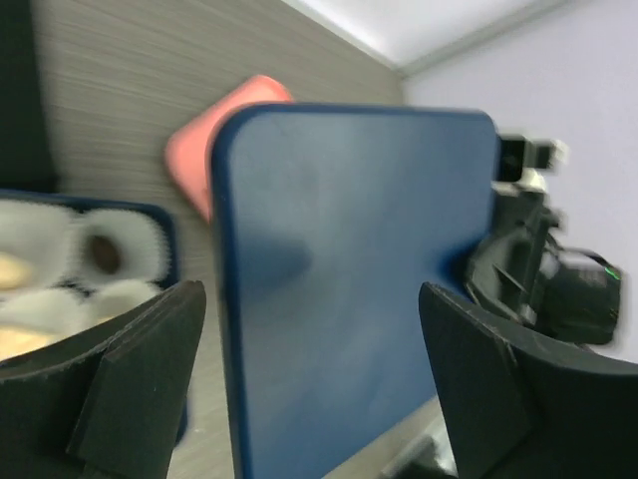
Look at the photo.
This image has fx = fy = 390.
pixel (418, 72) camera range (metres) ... 0.875
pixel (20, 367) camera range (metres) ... 0.065
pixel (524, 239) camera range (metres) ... 0.269
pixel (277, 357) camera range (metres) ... 0.162
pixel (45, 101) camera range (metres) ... 0.290
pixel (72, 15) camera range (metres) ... 0.327
